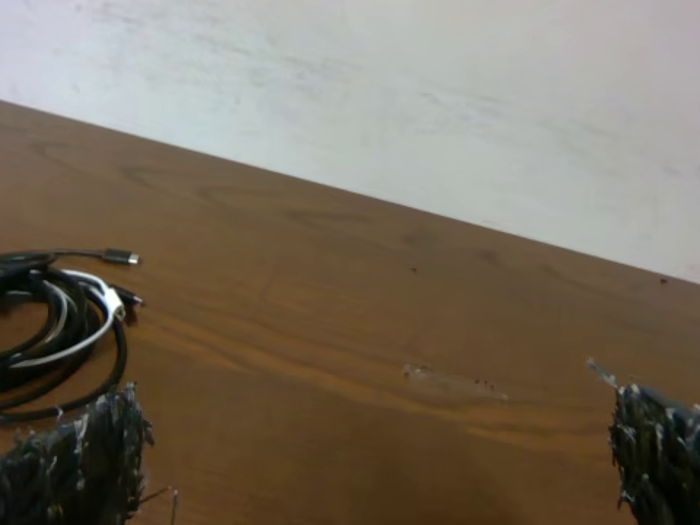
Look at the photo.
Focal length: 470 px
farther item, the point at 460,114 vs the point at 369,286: point at 460,114
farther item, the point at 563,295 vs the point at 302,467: point at 563,295
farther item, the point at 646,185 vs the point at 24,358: point at 646,185
